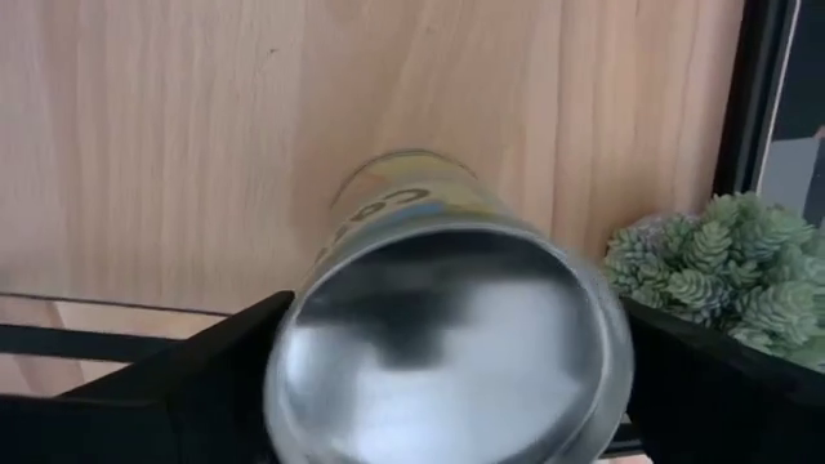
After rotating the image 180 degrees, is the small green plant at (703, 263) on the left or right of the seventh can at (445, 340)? left
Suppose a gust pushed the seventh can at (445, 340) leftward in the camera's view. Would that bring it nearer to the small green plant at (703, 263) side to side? no
